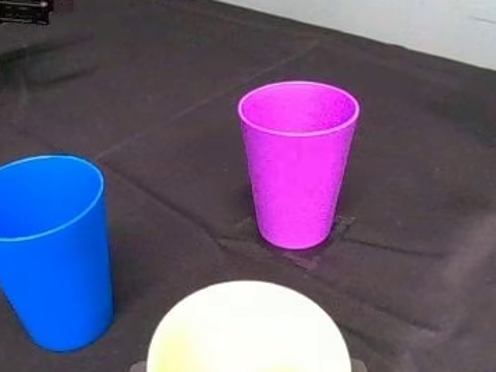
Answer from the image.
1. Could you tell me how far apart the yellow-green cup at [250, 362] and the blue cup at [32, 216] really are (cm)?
14.5 centimeters
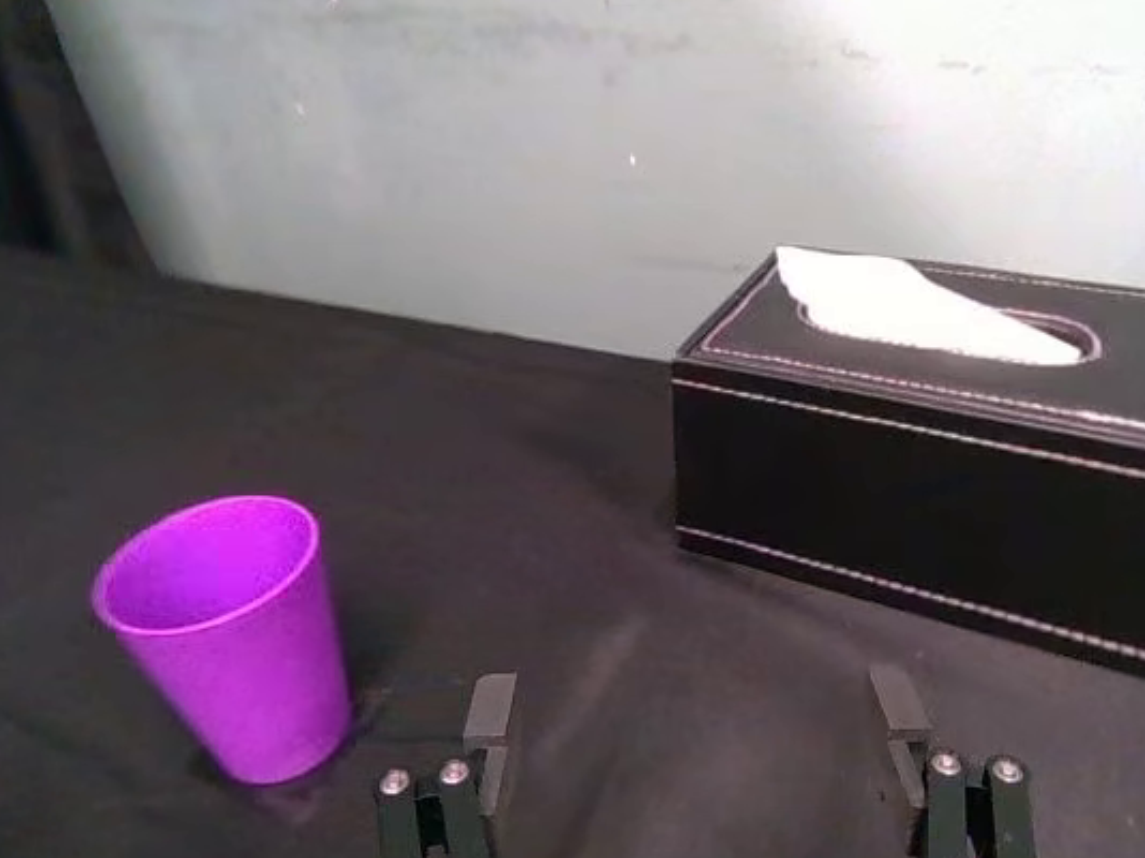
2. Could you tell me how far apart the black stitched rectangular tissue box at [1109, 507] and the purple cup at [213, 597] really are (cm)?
30.3 centimeters
